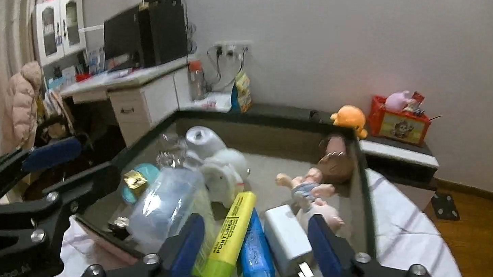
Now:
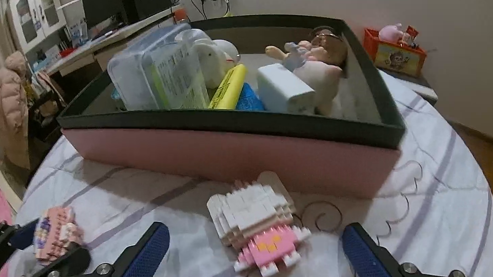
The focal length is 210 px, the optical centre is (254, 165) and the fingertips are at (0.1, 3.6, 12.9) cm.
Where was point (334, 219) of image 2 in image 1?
out of view
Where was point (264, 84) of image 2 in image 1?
[270, 229]
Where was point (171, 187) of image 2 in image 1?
out of view
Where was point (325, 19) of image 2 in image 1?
[336, 126]
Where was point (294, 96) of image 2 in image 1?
[295, 257]
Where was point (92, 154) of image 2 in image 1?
[102, 244]
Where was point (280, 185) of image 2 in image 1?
out of view
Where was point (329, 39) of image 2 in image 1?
[337, 159]
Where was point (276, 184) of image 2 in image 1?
out of view
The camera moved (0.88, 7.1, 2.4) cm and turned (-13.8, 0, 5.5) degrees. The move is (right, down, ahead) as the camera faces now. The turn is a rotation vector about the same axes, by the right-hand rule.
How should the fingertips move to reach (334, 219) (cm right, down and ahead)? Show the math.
Match in image 1: out of view, so can't triangulate
Estimated depth ≈ 11.5 cm
Right of the camera ≈ 4.7 cm
Down from the camera ≈ 3.2 cm
From the fingertips = (right, down, depth) - fingertips = (4.7, 3.2, 11.5) - (0.1, 3.6, 12.9) = (4.6, -0.4, -1.4) cm
Would closing now pinch that exact spot? maybe
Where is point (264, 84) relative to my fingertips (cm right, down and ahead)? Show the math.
Match in image 1: (270, 229)
Lens distortion: too large to triangulate
Estimated depth ≈ 14.9 cm
Right of the camera ≈ 0.7 cm
Down from the camera ≈ -6.1 cm
From the fingertips = (right, down, depth) - fingertips = (0.7, -6.1, 14.9) - (0.1, 3.6, 12.9) = (0.6, -9.7, 2.0) cm
Would closing now pinch that exact spot? no
